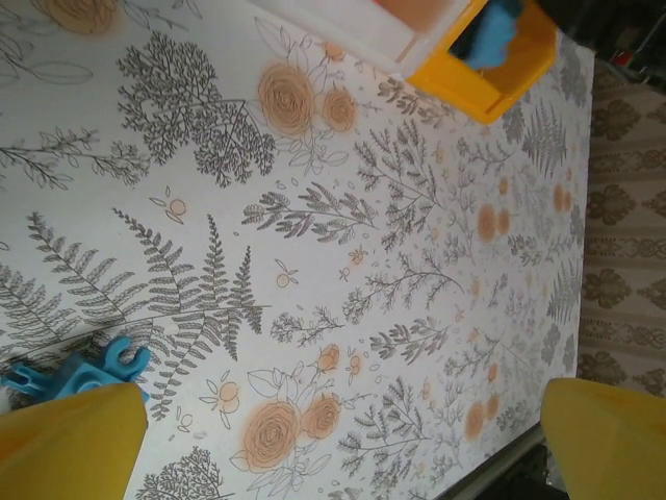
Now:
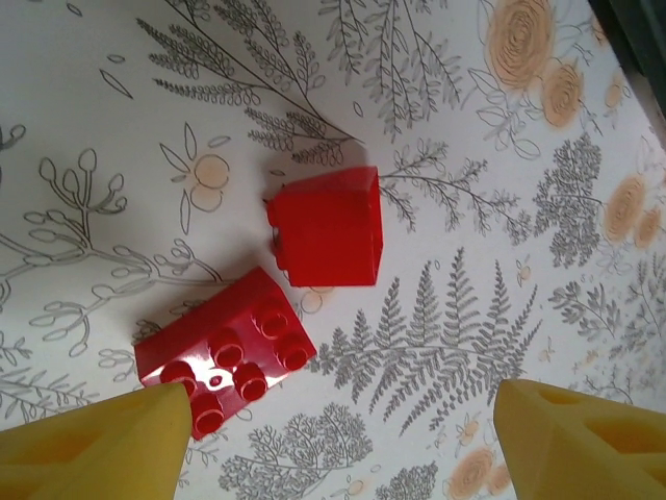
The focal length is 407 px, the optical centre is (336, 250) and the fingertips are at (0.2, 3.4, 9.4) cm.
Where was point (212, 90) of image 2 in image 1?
out of view
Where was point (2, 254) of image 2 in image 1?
out of view
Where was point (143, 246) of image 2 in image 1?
out of view
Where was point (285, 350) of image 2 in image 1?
out of view
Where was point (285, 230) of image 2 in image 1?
out of view
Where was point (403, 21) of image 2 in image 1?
out of view
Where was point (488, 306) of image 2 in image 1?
[144, 261]
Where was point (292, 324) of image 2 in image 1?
out of view
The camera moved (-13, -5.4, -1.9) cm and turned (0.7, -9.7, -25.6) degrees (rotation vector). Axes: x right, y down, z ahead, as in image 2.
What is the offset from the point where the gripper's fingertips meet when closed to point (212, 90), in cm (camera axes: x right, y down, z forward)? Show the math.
In image 1: out of view, so can't triangulate
Depth by eye: about 11.7 cm
Right of the camera = (x - centre x) * depth / focal length = (212 - 336) * 11.7 / 407 = -3.6 cm
Down from the camera = (y - centre y) * depth / focal length = (90 - 250) * 11.7 / 407 = -4.6 cm
From the fingertips = (right, down, depth) - fingertips = (-3.6, -4.6, 11.7) - (0.2, 3.4, 9.4) = (-3.8, -8.0, 2.3) cm
Would closing now pinch that exact spot? no
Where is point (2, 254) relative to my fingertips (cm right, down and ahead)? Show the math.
In image 1: out of view, so can't triangulate
Depth by eye: about 10.4 cm
Right of the camera: about -8.7 cm
Down from the camera: about 0.1 cm
From the fingertips = (right, down, depth) - fingertips = (-8.7, 0.1, 10.4) - (0.2, 3.4, 9.4) = (-8.9, -3.3, 1.0) cm
Would closing now pinch that exact spot? no
